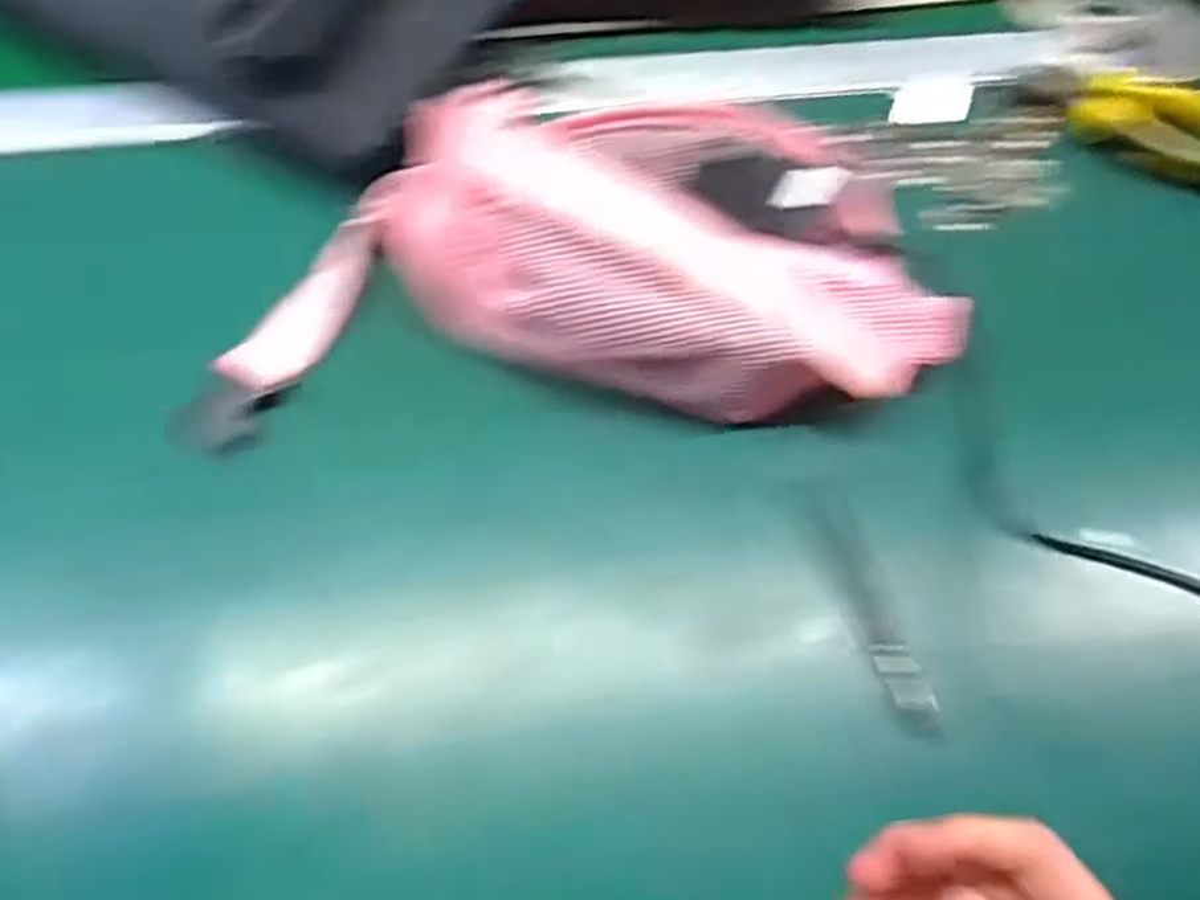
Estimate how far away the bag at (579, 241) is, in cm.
48.3
